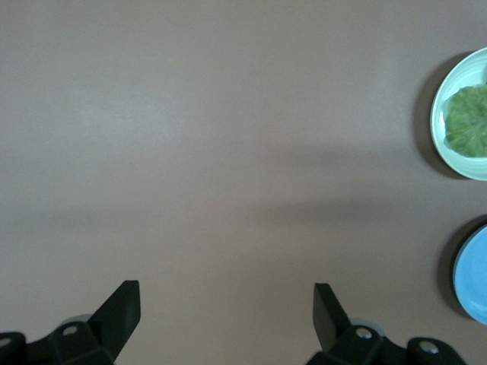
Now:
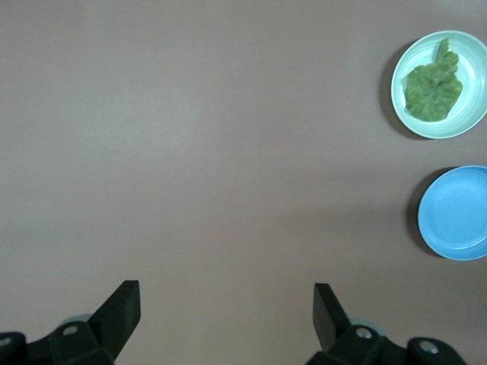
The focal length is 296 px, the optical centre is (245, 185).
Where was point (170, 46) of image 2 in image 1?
[144, 48]
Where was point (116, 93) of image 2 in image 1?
[69, 107]
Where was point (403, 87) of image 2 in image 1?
[444, 113]
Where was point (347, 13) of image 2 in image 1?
[379, 14]
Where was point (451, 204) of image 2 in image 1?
out of view
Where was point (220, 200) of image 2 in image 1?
[207, 249]
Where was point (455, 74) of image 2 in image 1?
out of view
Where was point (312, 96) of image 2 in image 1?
[329, 121]
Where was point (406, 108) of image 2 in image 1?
[446, 140]
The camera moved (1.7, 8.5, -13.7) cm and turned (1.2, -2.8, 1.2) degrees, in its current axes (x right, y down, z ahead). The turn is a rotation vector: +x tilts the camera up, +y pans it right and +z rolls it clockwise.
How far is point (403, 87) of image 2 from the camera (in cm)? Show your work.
Same point in image 1: (444, 113)
Lens distortion: small
With the camera's turn undone = (444, 113) rotated by (-1.2, 2.8, -1.2) degrees = (463, 113)
Parallax in x = 463 − 403 = 60 px
Pixels from centre = 463 − 245 = 218 px
Depth = (focal length × move right − pixels from centre × move ahead) ÷ parallax = (296 × 1.7 − 218 × (-13.7)) ÷ 60 = (503.2 − (-2986.6)) ÷ 60 = 3489.8 ÷ 60 = 58.2 cm
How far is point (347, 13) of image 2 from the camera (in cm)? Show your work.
Same point in image 1: (379, 14)
Lens distortion: small
With the camera's turn undone = (379, 14) rotated by (-1.2, 2.8, -1.2) degrees = (391, 15)
Parallax in x = 391 − 347 = 44 px
Pixels from centre = 391 − 245 = 146 px
Depth = (focal length × move right − pixels from centre × move ahead) ÷ parallax = (296 × 1.7 − 146 × (-13.7)) ÷ 44 = (503.2 − (-2000.2)) ÷ 44 = 2503.4 ÷ 44 = 56.9 cm
